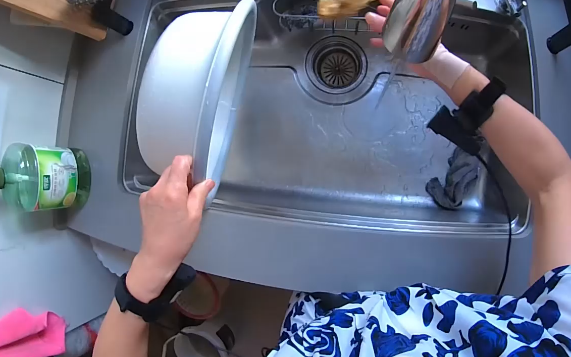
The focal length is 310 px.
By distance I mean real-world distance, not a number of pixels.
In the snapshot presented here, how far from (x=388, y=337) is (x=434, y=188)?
0.433 m

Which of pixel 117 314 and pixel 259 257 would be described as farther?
pixel 259 257

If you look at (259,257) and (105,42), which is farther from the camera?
(105,42)

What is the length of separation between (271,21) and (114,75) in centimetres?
35.6

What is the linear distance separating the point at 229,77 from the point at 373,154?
1.119 feet

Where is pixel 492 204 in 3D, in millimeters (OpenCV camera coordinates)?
(461, 71, 583)

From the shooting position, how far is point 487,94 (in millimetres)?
292

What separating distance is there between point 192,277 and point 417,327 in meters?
0.268

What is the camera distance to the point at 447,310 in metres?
0.253

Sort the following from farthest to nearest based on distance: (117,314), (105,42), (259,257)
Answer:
(105,42)
(259,257)
(117,314)

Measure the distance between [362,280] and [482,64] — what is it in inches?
21.20

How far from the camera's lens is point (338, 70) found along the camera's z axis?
730 mm

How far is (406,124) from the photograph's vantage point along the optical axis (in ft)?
2.084

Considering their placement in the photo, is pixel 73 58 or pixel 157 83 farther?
pixel 73 58

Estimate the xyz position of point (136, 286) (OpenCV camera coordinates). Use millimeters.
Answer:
(-155, 117, 287)

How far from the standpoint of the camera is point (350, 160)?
2.174 ft

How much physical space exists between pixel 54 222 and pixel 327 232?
60.0 cm

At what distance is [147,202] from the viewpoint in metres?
0.301

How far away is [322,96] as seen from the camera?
26.55 inches

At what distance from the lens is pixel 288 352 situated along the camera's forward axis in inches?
10.83

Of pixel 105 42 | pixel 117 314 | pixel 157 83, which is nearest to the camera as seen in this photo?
pixel 117 314

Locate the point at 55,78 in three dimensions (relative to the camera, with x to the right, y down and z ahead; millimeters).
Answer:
(-515, -205, 521)

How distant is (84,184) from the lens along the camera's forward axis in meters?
0.564
